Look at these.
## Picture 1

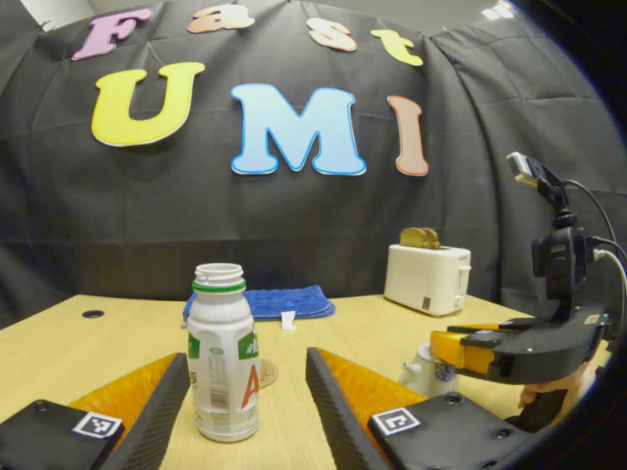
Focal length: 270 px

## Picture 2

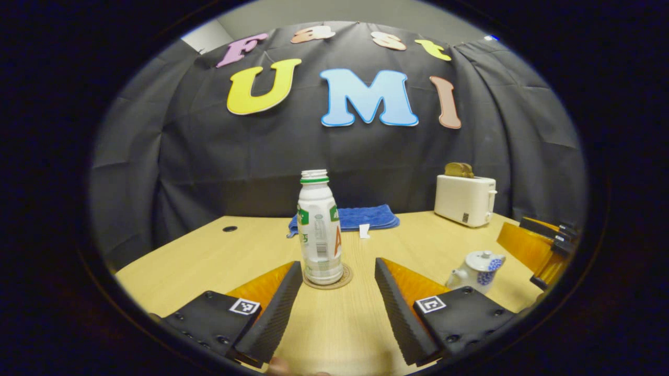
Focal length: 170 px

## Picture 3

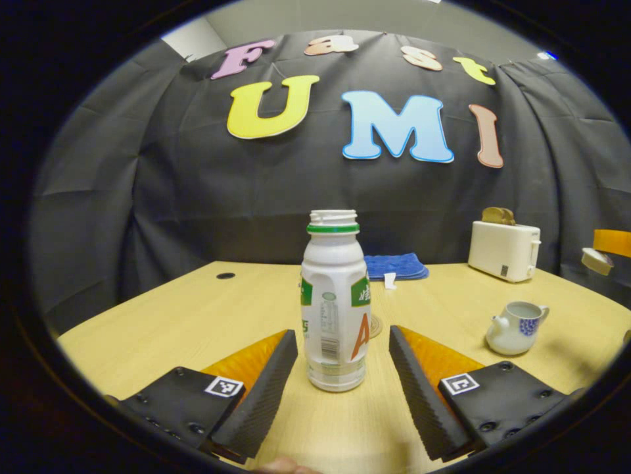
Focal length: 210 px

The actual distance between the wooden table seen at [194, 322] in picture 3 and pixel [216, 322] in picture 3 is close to five centimetres.
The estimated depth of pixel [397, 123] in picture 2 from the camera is fifty-seven centimetres.
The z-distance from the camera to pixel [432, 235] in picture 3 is sixty-one centimetres.
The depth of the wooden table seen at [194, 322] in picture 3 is thirty-one centimetres.
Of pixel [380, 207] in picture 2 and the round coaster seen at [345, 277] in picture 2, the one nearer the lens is the round coaster seen at [345, 277] in picture 2.
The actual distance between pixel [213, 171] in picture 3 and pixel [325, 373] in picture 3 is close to seventy-seven centimetres.
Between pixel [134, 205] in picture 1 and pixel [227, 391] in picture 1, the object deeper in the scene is pixel [134, 205] in picture 1.
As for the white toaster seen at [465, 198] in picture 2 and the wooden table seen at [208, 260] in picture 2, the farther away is the white toaster.
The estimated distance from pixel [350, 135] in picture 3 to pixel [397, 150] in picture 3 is sixteen centimetres.
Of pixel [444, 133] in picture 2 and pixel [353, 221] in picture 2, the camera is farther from pixel [444, 133] in picture 2.
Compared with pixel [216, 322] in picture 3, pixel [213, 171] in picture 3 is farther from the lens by thirty-six centimetres.
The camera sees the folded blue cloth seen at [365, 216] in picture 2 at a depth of fifty-one centimetres.
